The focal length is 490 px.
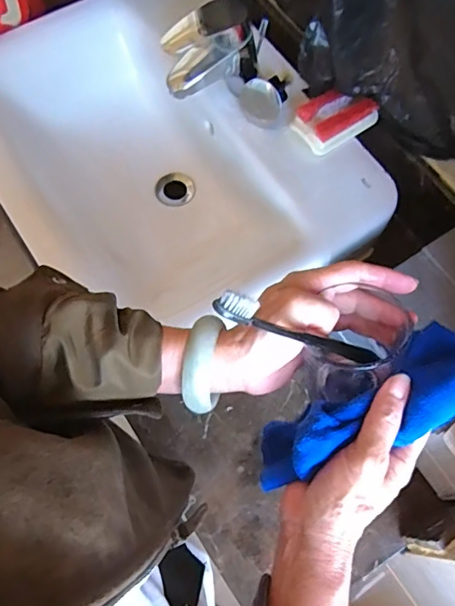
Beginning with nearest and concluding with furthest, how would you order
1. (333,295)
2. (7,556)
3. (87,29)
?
(7,556), (333,295), (87,29)

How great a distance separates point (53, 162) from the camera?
0.842 meters

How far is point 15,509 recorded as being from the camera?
19.6 cm

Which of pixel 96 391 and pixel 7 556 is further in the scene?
pixel 96 391

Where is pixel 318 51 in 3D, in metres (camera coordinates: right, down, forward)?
(0.103, -0.282, 0.580)

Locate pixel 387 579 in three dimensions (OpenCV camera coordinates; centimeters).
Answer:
(39.7, 68.9, 115.2)

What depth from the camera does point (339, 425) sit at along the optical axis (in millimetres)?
305

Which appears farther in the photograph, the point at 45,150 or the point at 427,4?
the point at 45,150

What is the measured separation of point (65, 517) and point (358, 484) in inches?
6.66

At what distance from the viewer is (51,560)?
0.201 m

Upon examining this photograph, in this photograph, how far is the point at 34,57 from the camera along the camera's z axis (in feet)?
2.427

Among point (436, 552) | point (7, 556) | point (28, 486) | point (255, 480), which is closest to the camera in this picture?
point (7, 556)

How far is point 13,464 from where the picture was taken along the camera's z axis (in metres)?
0.210

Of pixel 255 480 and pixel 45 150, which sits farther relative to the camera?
pixel 45 150

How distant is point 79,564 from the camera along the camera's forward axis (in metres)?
0.212

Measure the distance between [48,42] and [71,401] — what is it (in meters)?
0.614

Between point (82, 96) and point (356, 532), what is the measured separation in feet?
2.447

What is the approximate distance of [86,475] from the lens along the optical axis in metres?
0.254

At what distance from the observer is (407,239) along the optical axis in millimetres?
694

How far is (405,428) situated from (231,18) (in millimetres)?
494

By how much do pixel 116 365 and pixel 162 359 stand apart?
32 millimetres

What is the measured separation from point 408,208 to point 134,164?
463mm

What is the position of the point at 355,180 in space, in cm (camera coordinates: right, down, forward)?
(16.0, -15.0, 62.4)
